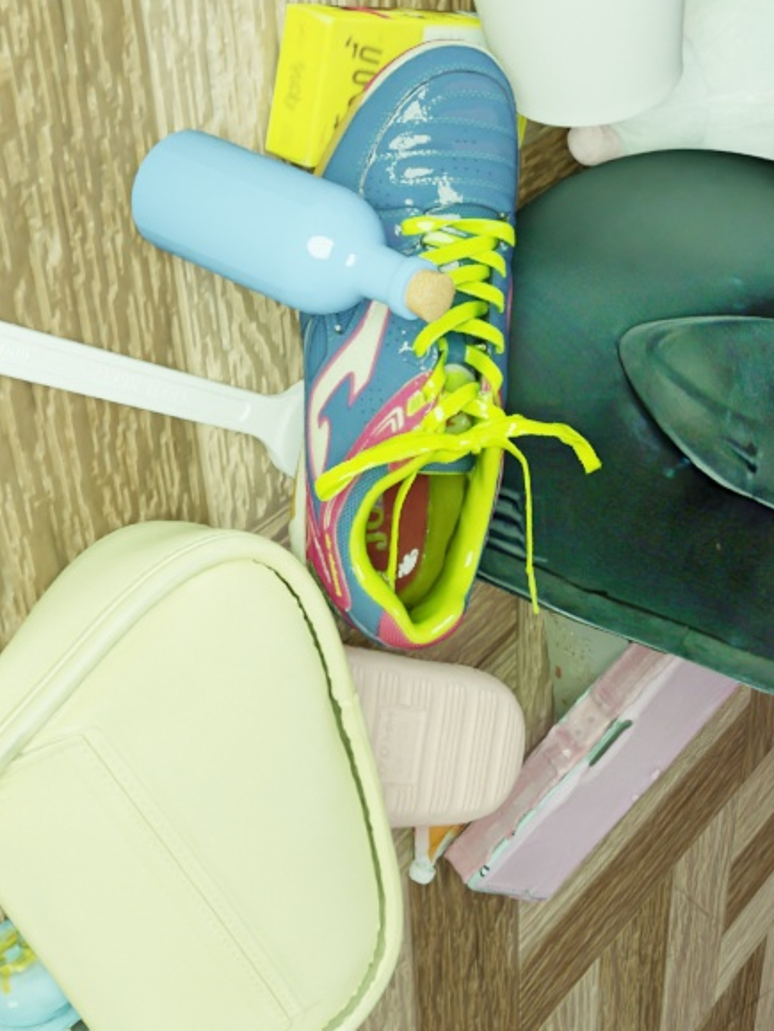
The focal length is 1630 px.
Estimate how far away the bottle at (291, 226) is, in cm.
59.3
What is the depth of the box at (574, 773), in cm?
98.5
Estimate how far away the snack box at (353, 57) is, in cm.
70.1
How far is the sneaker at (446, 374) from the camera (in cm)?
64.6
